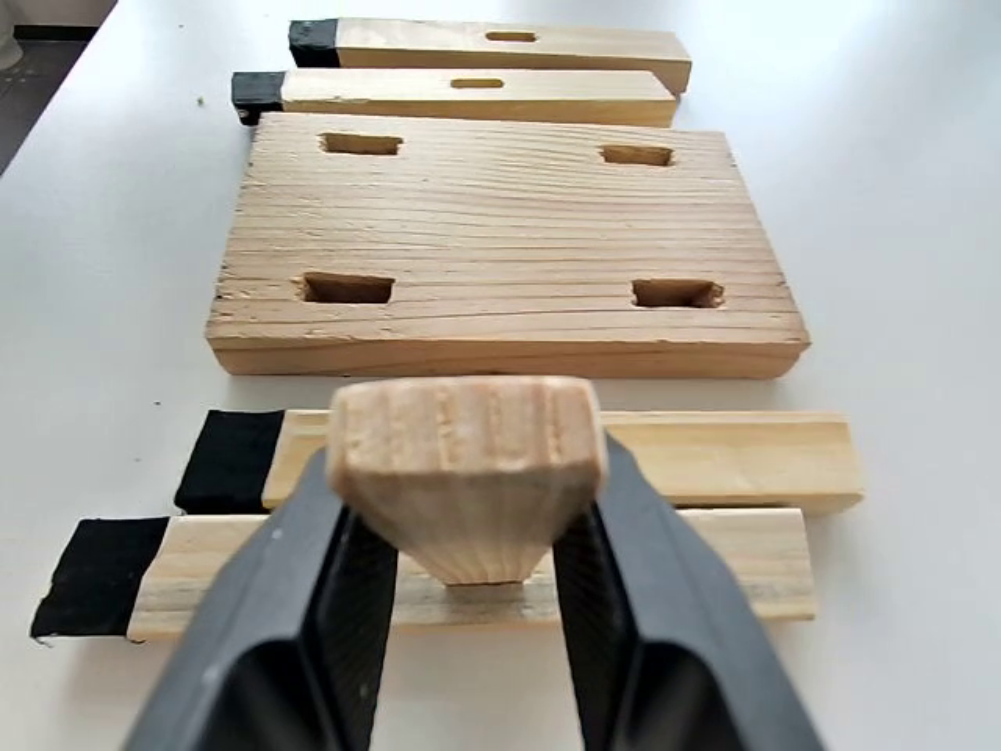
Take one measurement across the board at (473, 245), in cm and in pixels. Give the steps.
Physical span ≈ 21.6 cm
Edges: (228, 242), (769, 250)
Apparent span = √((769 − 228)² + (250 − 242)²) = 541 px
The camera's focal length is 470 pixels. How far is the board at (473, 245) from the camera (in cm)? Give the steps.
Distance = focal length × physical span ÷ apparent span = 470 × 21.6 ÷ 541 = 18.8 cm
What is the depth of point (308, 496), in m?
0.071
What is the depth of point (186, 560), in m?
0.133
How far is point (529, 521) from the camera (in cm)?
7.3
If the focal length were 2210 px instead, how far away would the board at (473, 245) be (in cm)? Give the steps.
Distance = focal length × physical span ÷ apparent span = 2210 × 21.6 ÷ 541 = 88.2 cm
